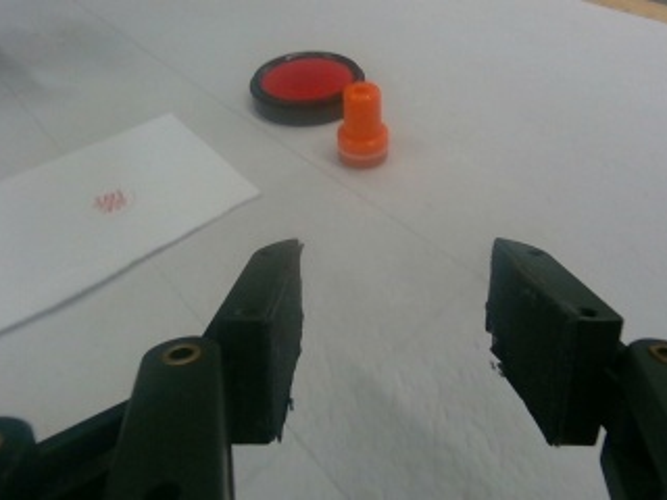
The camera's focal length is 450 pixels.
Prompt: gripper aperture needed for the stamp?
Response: Around 23 mm, I'd say.

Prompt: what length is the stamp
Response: My estimate is 40 mm.

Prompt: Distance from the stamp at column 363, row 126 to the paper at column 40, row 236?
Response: Straight line: 158 mm.

